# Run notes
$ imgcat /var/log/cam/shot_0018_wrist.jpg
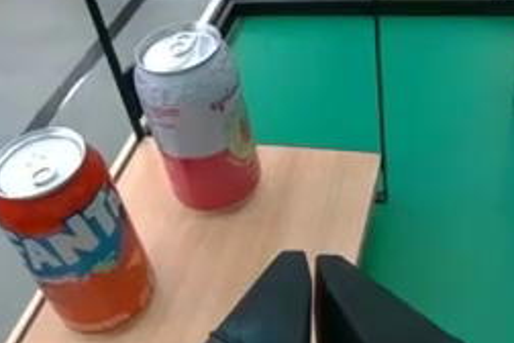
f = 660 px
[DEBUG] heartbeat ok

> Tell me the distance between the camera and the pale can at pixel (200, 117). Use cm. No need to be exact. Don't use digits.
Forty-one centimetres
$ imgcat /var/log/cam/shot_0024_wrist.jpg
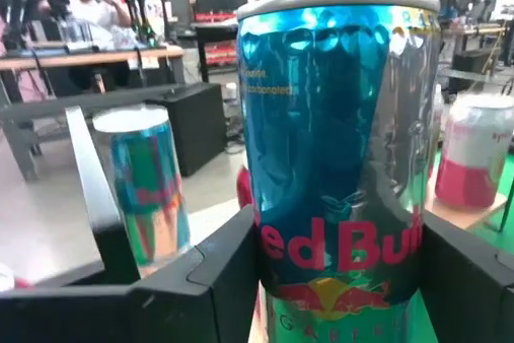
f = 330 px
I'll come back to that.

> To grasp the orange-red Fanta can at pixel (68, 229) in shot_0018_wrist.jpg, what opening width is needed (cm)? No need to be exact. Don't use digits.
Six centimetres
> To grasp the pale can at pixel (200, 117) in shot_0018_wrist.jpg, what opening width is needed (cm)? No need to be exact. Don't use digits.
Seven centimetres
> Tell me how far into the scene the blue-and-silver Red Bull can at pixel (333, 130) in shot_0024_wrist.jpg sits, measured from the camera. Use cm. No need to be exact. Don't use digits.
Seven centimetres
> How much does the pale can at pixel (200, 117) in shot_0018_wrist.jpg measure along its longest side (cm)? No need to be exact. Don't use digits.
Thirteen centimetres
